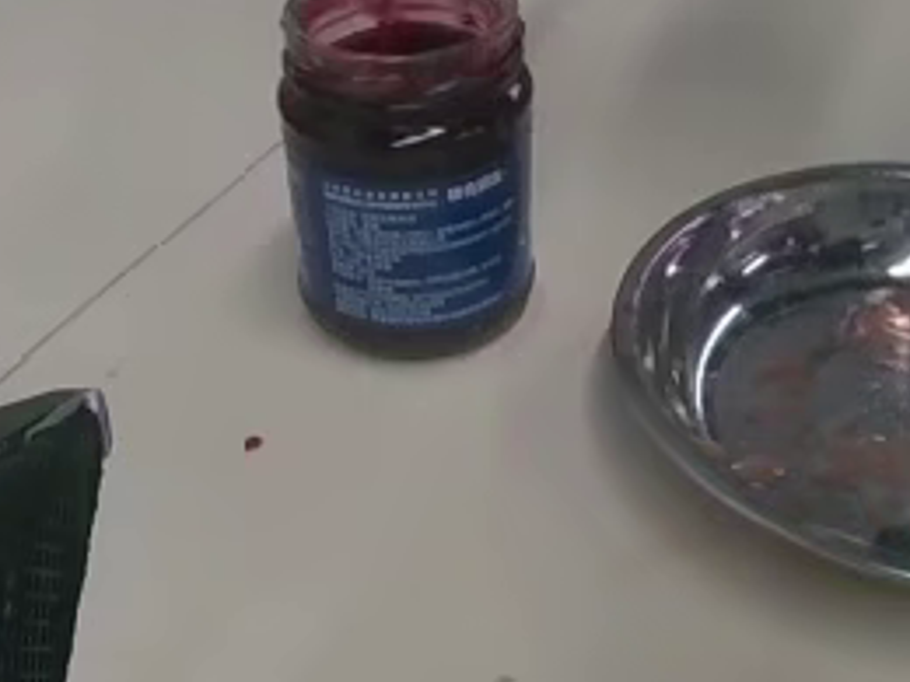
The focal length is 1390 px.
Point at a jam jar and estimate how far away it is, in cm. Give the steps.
Position in the image: (404, 64)
Opposite edges: (288, 159), (526, 159)
Size in pixels = 526 - 288 = 238 px
Real size ≈ 5.2 cm
Distance = focal length · real size / size in pixels = 1390 · 5.2 / 238 = 30.4 cm
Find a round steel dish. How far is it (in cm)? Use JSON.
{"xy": [845, 344], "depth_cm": 31.8}
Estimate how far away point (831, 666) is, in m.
0.250
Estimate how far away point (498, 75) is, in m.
0.295
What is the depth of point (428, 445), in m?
0.300
